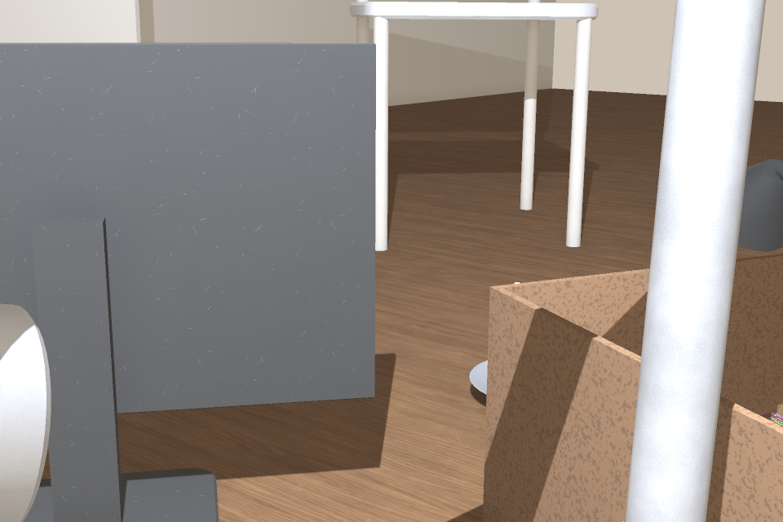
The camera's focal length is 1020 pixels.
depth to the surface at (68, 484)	86.4cm.
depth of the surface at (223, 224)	86.4cm.
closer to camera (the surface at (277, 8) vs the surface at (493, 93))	The surface at (277, 8).
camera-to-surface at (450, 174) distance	284.7cm.
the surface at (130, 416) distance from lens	115.3cm.
